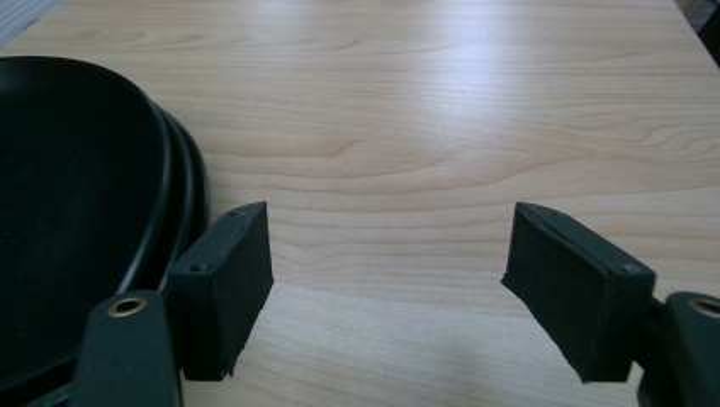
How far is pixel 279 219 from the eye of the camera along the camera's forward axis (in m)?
0.170

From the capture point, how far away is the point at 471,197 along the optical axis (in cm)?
17.0

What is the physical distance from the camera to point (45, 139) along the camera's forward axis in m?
0.161

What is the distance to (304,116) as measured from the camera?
0.211 metres

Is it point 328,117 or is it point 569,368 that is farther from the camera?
point 328,117

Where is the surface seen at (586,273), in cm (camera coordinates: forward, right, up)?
(7.0, 4.4, -1.4)

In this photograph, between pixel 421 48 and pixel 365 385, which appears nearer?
pixel 365 385

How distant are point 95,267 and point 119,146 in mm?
52

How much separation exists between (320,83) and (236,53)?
0.073 meters

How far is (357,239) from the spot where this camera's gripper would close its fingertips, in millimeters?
50

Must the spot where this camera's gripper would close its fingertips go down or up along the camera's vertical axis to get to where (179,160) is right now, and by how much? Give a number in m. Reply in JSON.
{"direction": "up", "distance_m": 0.023}

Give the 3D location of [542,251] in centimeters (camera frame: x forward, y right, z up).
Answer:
(8.4, 4.2, -1.1)

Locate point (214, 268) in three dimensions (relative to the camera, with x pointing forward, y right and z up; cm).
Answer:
(6.7, -2.6, -1.2)

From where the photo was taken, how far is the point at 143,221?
124mm

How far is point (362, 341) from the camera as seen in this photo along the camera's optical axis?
135 millimetres

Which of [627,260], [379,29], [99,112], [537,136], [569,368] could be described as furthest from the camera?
[379,29]

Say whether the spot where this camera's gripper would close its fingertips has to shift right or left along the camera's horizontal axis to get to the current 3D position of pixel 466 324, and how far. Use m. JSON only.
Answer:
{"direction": "right", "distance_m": 0.031}

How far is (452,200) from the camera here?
17.0 centimetres

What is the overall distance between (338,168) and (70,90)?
0.419 feet

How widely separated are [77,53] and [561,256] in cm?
33.7

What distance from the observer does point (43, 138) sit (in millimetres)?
161

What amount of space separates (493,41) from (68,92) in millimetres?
240

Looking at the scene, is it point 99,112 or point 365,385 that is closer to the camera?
point 365,385

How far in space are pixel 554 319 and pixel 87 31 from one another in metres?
0.367

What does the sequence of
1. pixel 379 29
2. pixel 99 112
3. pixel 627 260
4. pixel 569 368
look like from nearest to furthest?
pixel 627 260 < pixel 569 368 < pixel 99 112 < pixel 379 29

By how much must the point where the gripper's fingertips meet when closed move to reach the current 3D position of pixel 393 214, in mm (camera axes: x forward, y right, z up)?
(55, 6, 1)

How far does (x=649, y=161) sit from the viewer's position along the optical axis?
0.175 meters
